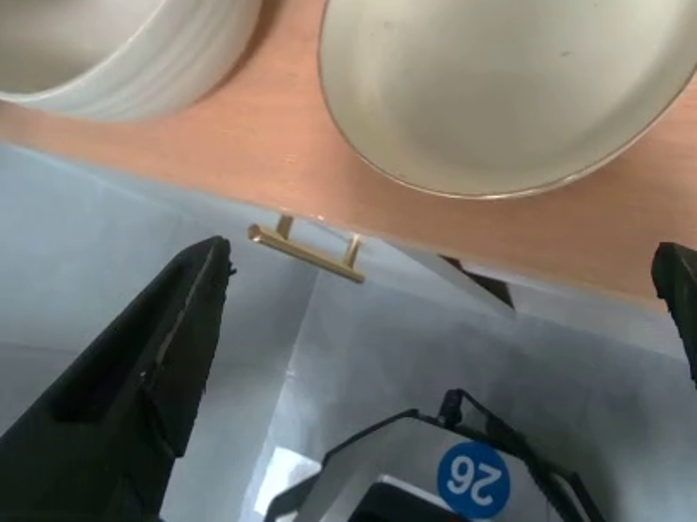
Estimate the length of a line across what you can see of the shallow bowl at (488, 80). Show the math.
Physical span ~ 13.1 cm
Edge pixels: (321, 80), (689, 80)
Span in the image = 689 - 321 = 368 px
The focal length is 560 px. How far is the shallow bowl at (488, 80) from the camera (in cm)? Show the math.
Depth = focal length * physical span / span in the image = 560 * 13.1 / 368 = 19.9 cm
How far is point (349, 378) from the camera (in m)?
1.046
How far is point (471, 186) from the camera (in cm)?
19.9
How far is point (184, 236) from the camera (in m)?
0.685
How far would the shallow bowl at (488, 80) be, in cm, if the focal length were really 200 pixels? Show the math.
Depth = focal length * physical span / span in the image = 200 * 13.1 / 368 = 7.1 cm
